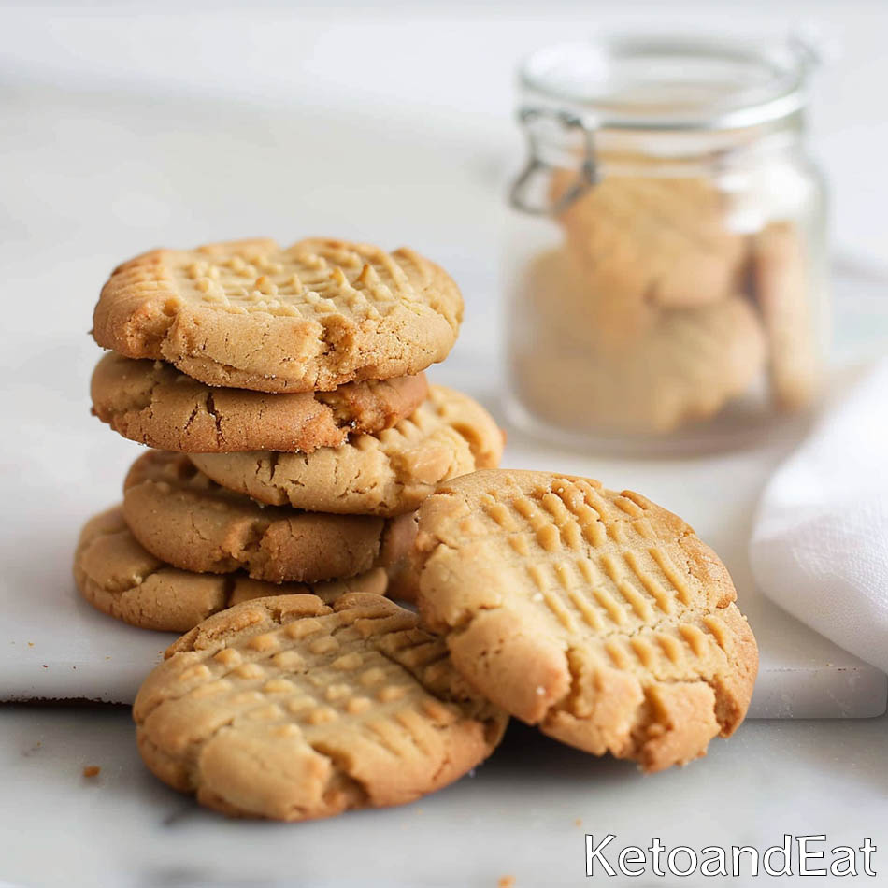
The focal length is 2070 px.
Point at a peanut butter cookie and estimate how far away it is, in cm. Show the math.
Position in the image: (242, 410)
Edges: (93, 405), (410, 413)
Span in pixels = √((410 − 93)² + (413 − 405)²) = 317 px
Actual span ≈ 6.7 cm
Distance = focal length × actual span ÷ span in pixels = 2070 × 6.7 ÷ 317 = 43.8 cm
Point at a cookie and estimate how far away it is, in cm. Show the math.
Position in the image: (309, 709)
Edges: (133, 712), (497, 709)
Span in pixels = √((497 − 133)² + (712 − 709)²) = 364 px
Actual span ≈ 7.2 cm
Distance = focal length × actual span ÷ span in pixels = 2070 × 7.2 ÷ 364 = 40.9 cm
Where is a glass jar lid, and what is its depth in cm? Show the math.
Position in the image: (671, 82)
Edges: (522, 79), (806, 79)
Span in pixels = 806 − 522 = 284 px
Actual span ≈ 7.9 cm
Distance = focal length × actual span ÷ span in pixels = 2070 × 7.9 ÷ 284 = 57.6 cm
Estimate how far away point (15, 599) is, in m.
0.472
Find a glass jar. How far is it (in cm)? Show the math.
Position in the image: (664, 244)
Edges: (652, 449), (675, 39)
Span in pixels = √((675 − 652)² + (449 − 39)²) = 411 px
Actual span ≈ 11.0 cm
Distance = focal length × actual span ÷ span in pixels = 2070 × 11.0 ÷ 411 = 55.4 cm
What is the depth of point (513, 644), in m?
0.402
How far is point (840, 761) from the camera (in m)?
0.434
